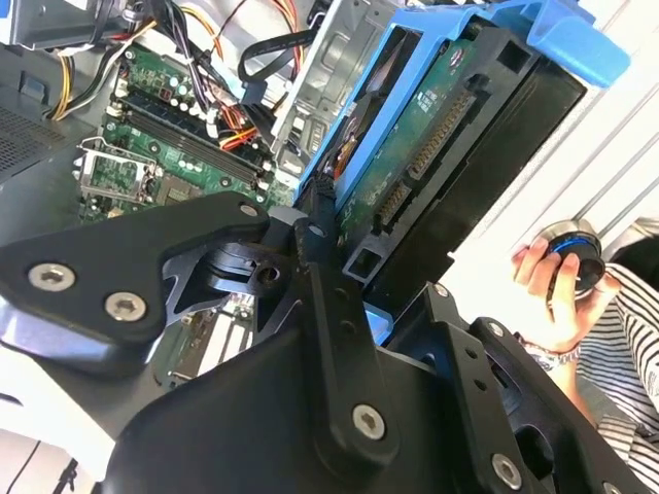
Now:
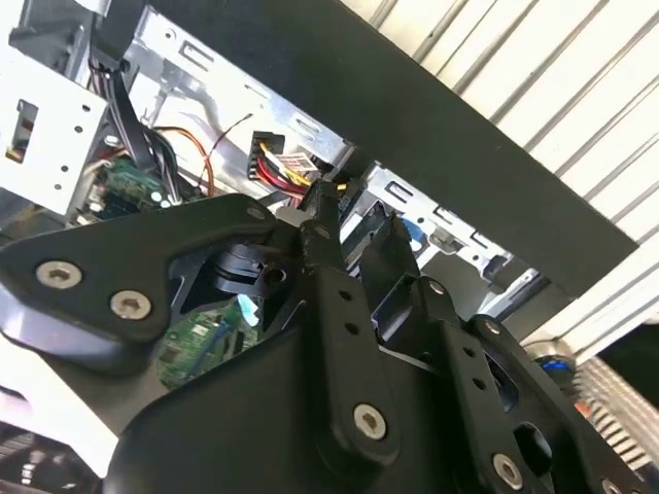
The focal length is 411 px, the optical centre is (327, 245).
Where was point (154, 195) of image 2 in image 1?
[172, 81]
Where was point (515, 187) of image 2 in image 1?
out of view
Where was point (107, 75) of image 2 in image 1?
out of view
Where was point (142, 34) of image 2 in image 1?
out of view
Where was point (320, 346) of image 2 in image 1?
on the gripper
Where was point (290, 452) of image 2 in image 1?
on the gripper
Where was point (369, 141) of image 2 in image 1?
out of view
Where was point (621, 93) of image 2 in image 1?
out of view
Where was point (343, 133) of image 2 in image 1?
out of view
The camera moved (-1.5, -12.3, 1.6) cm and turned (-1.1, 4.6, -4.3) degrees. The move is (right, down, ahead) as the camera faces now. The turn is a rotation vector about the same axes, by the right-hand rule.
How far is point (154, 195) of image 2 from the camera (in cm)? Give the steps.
Match in image 1: (172, 81)
Lens distortion: small
Corrected for the turn = (172, 81) rotated by (1.1, -4.6, 4.3) degrees = (145, 53)
Shift in y = 53 - 195 = -142 px
Pixels from centre = 53 - 245 = -192 px
Depth = (focal length * move down - pixels from centre * move ahead) / shift = (411 * (-12.3) - (-192) * 1.6) / (-142) = (-5055.3 - (-307.2)) / (-142) = -4748.1 / (-142) = 33.4 cm
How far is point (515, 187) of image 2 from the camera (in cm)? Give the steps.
Match in image 1: out of view, so can't triangulate
Estimated depth ≈ 16.2 cm
